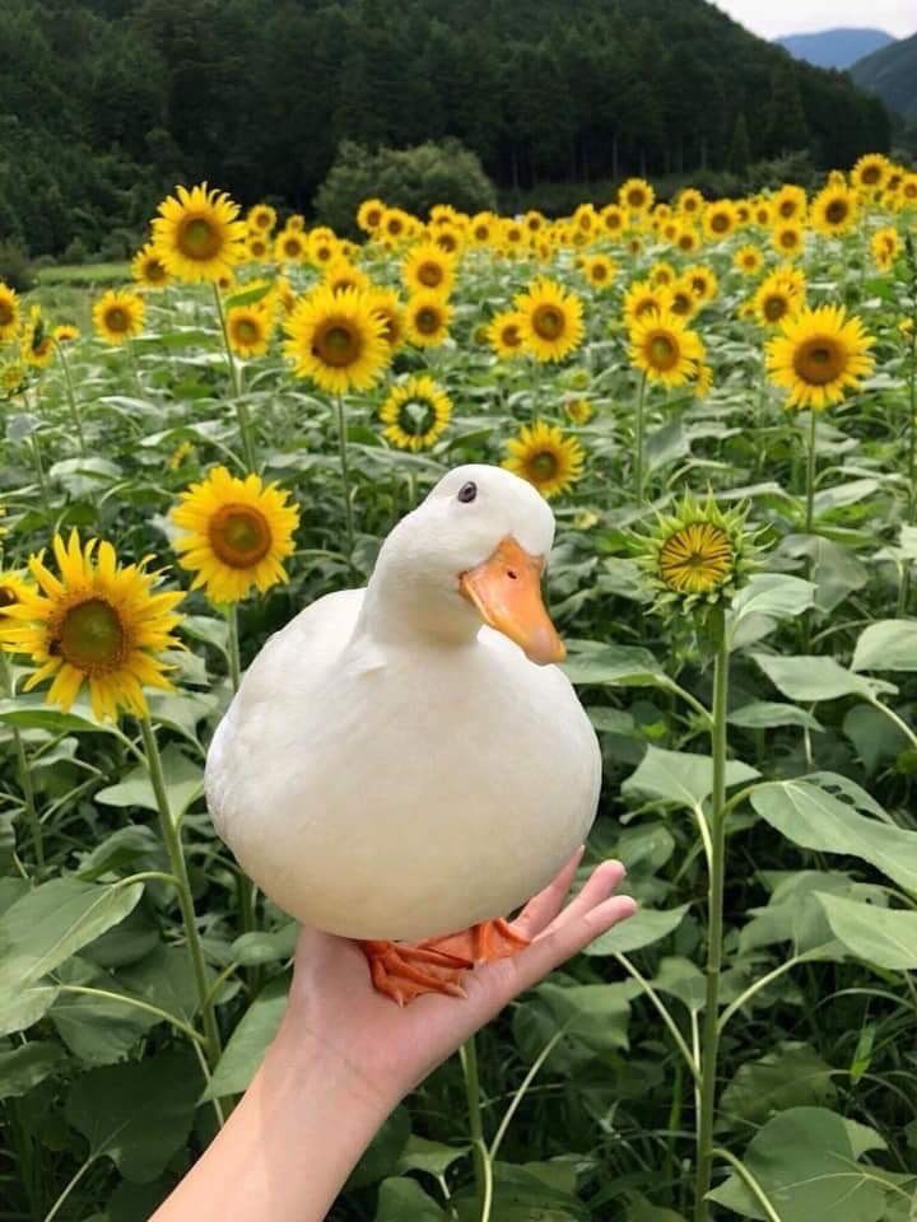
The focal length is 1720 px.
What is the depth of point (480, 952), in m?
0.89
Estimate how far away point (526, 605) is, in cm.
66.6
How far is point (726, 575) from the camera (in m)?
0.86
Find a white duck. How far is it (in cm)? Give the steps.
Pixel: (417, 744)
Edges: (375, 980), (489, 469)
Apparent size = sqrt((489 - 375)**2 + (980 - 469)**2) = 524 px
Physical size ~ 22.5 cm
Distance = focal length * physical size / apparent size = 1720 * 22.5 / 524 = 73.9 cm
